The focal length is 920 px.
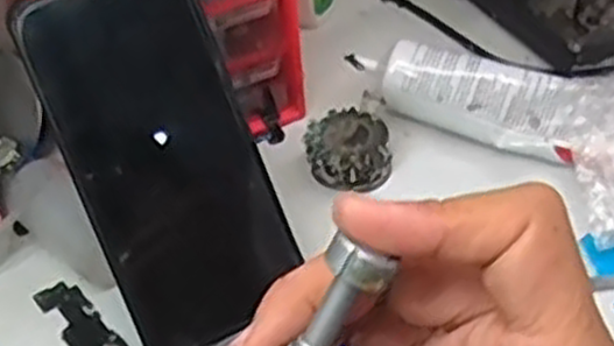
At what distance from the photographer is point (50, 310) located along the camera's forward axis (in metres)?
0.419

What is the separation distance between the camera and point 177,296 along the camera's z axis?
0.392 m

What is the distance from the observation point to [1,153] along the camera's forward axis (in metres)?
0.437

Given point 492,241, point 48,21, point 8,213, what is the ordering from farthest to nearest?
point 8,213, point 48,21, point 492,241

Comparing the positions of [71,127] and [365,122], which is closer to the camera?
[71,127]

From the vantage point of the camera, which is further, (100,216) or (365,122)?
(365,122)

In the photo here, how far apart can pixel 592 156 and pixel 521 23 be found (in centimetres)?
12.2

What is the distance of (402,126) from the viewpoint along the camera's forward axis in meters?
0.486

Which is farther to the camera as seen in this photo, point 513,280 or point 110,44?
point 110,44

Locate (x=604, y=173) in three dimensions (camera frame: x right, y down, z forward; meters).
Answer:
(0.136, 0.000, 0.421)

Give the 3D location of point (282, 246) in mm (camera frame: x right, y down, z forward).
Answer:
(-11, 32, 402)

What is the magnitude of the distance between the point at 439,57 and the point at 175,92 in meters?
0.150

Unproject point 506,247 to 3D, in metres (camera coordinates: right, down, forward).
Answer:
(0.048, 0.018, 0.219)

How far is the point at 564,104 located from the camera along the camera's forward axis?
1.478ft

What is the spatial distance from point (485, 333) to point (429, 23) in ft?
1.128

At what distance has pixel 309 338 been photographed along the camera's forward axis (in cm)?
23.3

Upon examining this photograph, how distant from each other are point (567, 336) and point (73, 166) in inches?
9.15

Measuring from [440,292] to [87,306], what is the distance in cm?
22.5

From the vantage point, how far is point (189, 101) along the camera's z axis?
393 millimetres

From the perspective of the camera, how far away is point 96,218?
381 millimetres

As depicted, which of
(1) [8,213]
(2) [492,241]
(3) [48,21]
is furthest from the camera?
(1) [8,213]

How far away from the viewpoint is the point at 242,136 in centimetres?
39.7

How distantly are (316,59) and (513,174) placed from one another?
5.70 inches
